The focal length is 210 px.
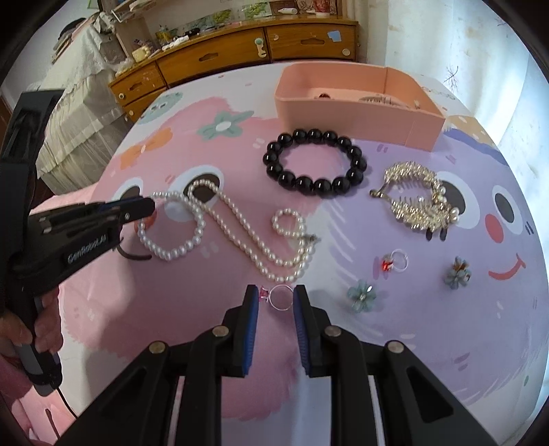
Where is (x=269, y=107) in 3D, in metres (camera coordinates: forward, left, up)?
(0.243, 0.007, 0.172)

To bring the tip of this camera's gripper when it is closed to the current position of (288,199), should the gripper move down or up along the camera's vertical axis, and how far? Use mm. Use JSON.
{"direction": "up", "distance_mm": 67}

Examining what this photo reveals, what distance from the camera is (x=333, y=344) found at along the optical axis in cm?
6.8

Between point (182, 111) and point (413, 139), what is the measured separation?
1.139 feet

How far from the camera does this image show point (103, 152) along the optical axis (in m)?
0.910

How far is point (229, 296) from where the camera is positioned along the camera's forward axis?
14.5cm

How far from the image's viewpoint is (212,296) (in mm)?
147

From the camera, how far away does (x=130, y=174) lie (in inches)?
9.32

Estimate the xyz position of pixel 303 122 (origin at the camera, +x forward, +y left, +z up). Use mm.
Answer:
(188, -29, 114)

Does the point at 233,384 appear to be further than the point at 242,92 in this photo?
No

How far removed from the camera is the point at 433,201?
0.481ft

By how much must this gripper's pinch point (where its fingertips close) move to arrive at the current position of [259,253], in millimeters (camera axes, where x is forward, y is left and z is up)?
(26, 13, 24)

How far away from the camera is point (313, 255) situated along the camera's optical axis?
14.9 cm

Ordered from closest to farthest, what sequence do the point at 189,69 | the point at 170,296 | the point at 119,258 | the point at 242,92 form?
the point at 170,296
the point at 119,258
the point at 242,92
the point at 189,69

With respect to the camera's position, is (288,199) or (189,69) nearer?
(288,199)

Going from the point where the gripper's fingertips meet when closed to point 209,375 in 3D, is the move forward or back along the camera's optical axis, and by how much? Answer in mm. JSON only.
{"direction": "back", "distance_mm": 76}

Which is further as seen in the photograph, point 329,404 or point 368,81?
point 368,81

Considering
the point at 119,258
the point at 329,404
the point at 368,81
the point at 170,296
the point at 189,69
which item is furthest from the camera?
the point at 189,69

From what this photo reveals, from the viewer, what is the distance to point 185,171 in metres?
0.212

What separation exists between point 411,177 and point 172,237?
22.6 centimetres

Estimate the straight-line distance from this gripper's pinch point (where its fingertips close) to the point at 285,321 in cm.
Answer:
2.1

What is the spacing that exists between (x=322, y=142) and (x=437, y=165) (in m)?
0.130

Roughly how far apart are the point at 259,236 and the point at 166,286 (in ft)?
0.294

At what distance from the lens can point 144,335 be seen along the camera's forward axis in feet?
0.457

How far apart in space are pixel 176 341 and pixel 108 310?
0.096 meters

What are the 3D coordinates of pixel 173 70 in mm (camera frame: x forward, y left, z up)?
(628, 453, 737)

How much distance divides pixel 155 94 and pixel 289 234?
1.082 meters
